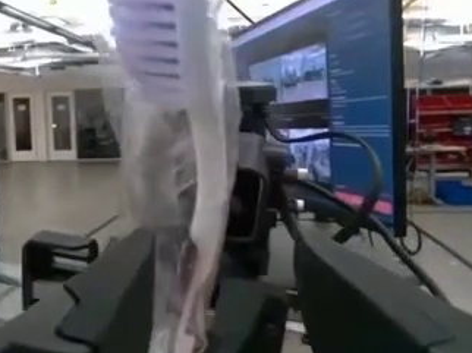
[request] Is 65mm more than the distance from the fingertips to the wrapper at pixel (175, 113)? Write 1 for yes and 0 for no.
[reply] 1
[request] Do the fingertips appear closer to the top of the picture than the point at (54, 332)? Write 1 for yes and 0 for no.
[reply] 1
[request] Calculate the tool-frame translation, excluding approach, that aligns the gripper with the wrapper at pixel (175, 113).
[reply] left by 12mm, then up by 28mm
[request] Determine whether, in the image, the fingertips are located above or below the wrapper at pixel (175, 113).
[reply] below
